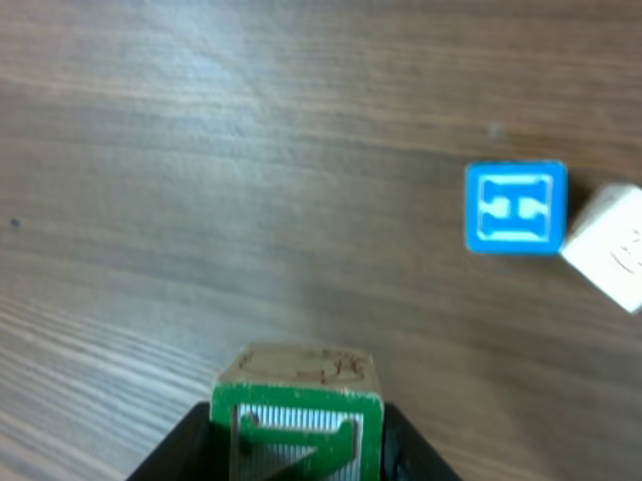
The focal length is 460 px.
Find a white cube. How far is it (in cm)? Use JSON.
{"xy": [634, 248], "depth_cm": 14.5}
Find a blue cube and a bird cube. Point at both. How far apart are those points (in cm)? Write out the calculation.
Blue cube: at (514, 189), depth ≈ 15.4 cm
Bird cube: at (295, 396), depth ≈ 8.0 cm
Offset in the image plane ≈ 8.7 cm
Depth offset = 15.4 - 8.0 = 7.4 cm
Distance = √(offset in the image plane² + depth offset²) = √(8.7² + 7.4²) = 11.4 cm
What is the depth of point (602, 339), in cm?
17.9
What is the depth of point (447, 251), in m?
0.193
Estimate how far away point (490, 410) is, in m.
0.198
